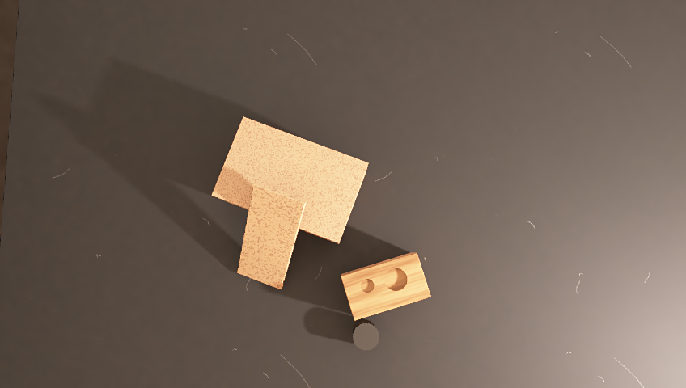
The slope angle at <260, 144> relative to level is 0 deg.
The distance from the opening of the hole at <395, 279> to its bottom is 5mm.
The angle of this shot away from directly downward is 6 deg.
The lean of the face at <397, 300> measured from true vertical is 90 deg.
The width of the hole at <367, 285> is 13mm.
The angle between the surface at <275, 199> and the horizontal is 46 deg.
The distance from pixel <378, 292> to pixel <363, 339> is 52mm.
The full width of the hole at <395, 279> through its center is 21mm.
